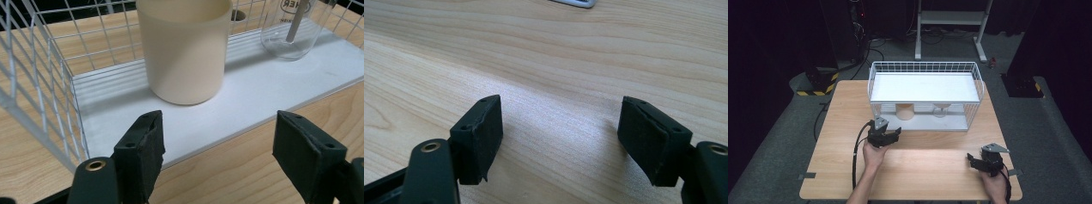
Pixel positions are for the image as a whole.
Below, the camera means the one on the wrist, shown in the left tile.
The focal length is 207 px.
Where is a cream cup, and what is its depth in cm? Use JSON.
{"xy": [183, 47], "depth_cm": 16.5}
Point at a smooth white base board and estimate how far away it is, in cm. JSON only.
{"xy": [262, 99], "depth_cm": 23.2}
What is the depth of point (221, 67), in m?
0.20
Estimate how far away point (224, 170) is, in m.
0.19
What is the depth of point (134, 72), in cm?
24.9
